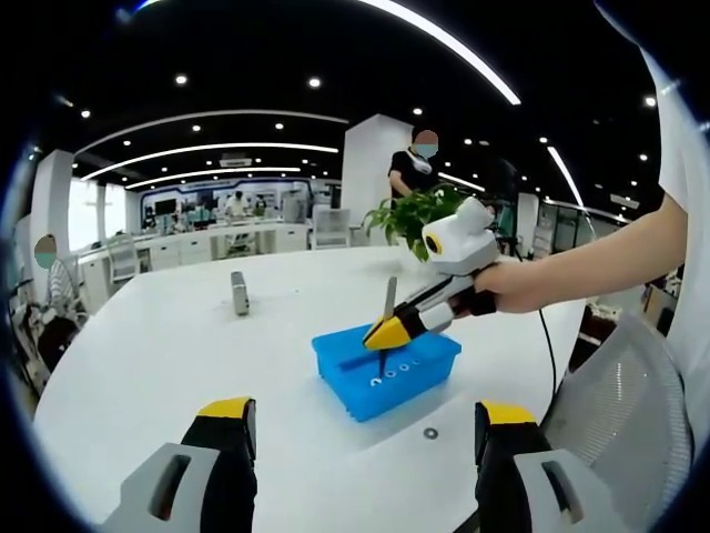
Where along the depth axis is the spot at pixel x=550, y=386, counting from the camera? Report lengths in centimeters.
26.1 centimeters
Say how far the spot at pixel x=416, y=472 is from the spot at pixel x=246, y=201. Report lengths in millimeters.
5514 millimeters
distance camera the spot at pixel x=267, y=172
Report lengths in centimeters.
453.5 centimeters
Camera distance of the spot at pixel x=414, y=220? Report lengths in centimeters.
72.2 centimeters
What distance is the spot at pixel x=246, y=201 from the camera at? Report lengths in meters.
4.442 meters
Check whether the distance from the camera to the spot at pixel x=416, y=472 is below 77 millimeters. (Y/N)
N
